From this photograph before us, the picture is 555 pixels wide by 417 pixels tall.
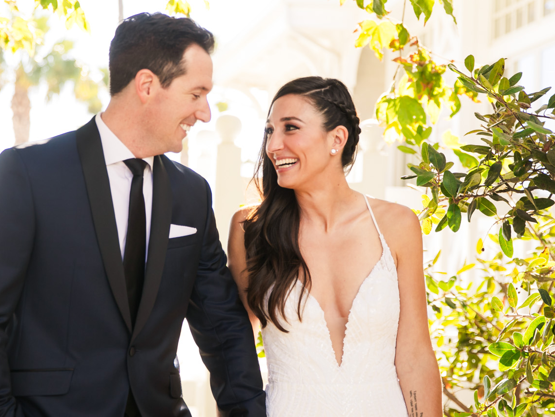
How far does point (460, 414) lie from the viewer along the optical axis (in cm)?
392

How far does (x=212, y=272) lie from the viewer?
278 centimetres

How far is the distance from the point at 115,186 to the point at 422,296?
3.79ft

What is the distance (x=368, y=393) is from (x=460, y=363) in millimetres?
1505

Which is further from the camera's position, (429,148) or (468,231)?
(468,231)

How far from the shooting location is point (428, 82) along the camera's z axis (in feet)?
11.3

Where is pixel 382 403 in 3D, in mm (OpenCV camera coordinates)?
(351, 652, 2843)

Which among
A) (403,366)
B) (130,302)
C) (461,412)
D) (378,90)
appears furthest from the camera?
(378,90)

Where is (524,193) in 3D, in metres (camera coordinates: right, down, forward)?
(0.76, -0.05, 2.64)

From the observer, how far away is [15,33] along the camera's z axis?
486cm

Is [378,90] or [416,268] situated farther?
[378,90]

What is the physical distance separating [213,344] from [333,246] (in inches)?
22.5

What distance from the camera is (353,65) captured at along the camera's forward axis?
10572 mm

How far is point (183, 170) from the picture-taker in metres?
2.81

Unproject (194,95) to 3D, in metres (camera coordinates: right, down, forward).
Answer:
(-0.26, -0.36, 2.62)

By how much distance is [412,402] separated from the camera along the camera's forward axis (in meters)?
2.87

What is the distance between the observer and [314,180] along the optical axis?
3.04 m

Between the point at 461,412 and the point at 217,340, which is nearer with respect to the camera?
the point at 217,340

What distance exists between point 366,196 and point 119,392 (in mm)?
1187

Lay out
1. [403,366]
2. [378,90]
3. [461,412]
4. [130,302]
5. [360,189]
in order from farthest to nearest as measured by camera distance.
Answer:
[378,90] > [360,189] > [461,412] > [403,366] > [130,302]

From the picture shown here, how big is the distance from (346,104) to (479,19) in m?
6.39

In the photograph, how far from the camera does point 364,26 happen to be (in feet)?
11.6

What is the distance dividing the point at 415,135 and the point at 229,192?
312 centimetres
